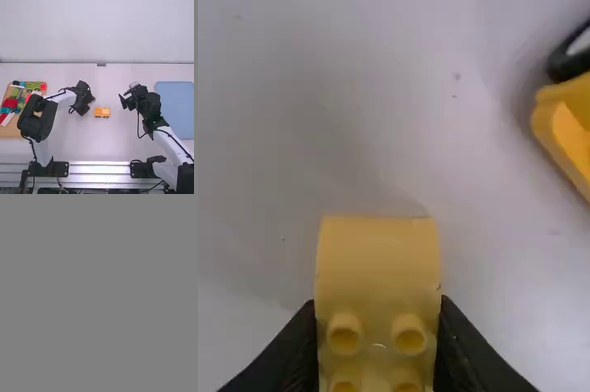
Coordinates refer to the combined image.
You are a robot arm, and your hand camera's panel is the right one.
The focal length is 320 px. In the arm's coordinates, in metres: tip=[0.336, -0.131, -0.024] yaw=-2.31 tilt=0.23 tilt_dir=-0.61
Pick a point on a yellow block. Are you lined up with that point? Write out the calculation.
Yellow block: pixel (378, 265)
Going straight down, the gripper lands at: (378, 314)
Gap right in the image ~ 0.000 m
Gap up in the image ~ 0.023 m
Image right, in the arm's axes = (cos(yaw), sin(yaw)) = (cos(-2.31), sin(-2.31)) = (-0.674, -0.739)
Image up, in the arm's axes = (-sin(yaw), cos(yaw)) = (0.739, -0.674)
Move = gap right * image right + gap up * image up = 0.000 * (-0.674, -0.739) + 0.023 * (0.739, -0.674) = (0.017, -0.016) m
Target = tip + move = (0.336, -0.131) + (0.017, -0.016) = (0.353, -0.147) m
Length of the move = sqrt(0.017**2 + (-0.016)**2) = 0.023 m
Lined up (within 0.02 m)? 0.023 >= 0.02, so no
